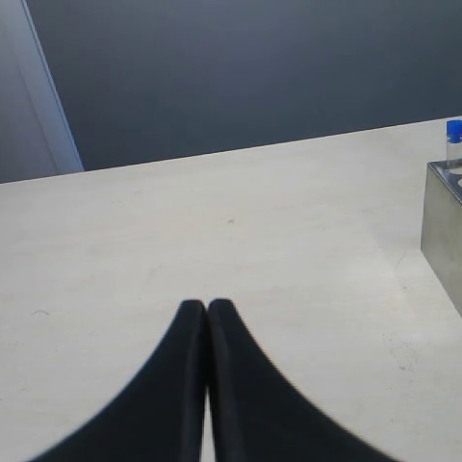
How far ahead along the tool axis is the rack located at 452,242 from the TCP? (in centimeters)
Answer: Still 23.5 centimeters.
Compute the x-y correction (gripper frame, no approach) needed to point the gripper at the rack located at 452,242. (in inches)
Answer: It's 7.6 inches right and 3.2 inches down.
